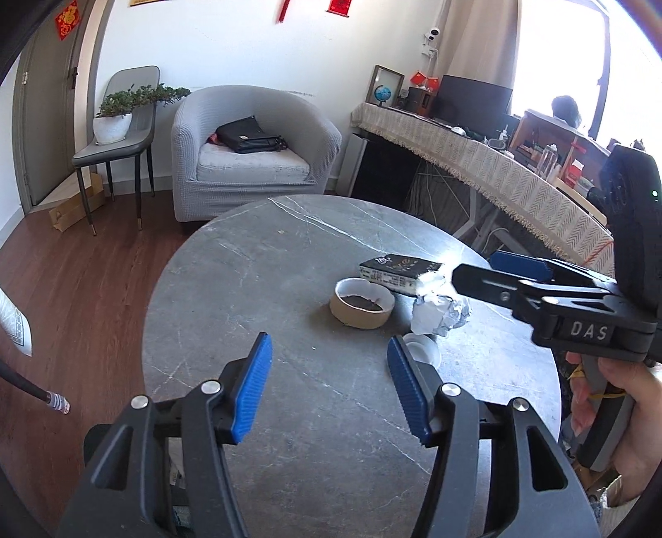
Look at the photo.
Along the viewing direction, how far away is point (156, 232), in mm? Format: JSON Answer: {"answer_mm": 1008}
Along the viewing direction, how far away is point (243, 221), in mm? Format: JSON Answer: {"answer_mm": 294}
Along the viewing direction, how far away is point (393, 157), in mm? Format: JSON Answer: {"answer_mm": 1480}
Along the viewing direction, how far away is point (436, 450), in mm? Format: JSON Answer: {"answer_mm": 137}
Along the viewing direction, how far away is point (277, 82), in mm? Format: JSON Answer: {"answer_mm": 1160}
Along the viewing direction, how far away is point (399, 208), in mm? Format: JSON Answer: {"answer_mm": 1772}
